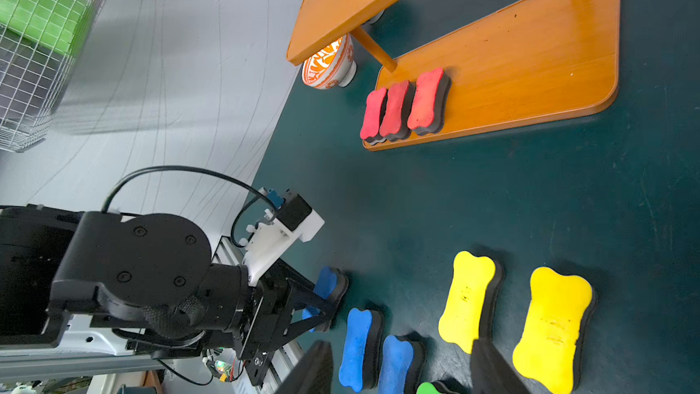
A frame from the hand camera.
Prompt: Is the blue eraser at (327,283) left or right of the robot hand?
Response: Left

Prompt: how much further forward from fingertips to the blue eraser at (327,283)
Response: 20.1 centimeters

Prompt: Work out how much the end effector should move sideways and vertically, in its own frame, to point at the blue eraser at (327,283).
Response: 8.4 centimeters to the left, 14.6 centimeters down

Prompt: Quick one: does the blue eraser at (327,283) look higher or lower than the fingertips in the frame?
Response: Higher

